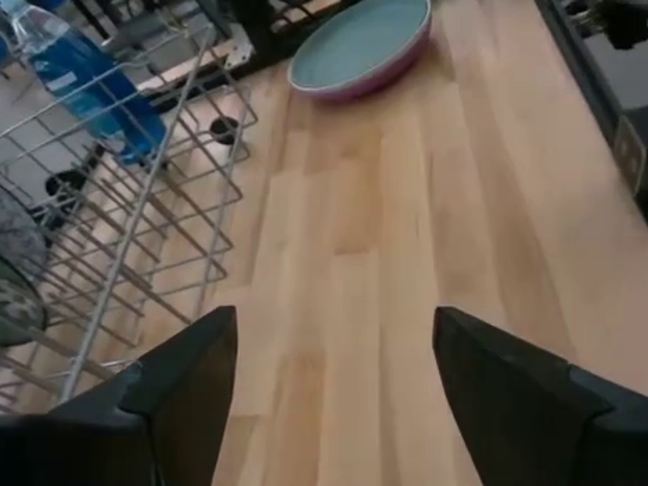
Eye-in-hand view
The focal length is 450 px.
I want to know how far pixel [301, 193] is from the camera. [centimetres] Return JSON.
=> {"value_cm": 48.6}
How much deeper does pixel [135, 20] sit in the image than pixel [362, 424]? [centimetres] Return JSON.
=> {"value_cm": 289.6}
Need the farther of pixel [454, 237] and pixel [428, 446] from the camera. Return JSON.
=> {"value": "pixel [454, 237]"}
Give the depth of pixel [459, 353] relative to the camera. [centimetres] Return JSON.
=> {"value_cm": 9.4}
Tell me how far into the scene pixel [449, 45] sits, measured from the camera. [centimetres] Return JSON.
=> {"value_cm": 53.5}
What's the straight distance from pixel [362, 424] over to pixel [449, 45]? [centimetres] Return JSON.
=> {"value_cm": 44.0}
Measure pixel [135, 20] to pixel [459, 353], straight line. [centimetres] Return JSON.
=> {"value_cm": 379.9}
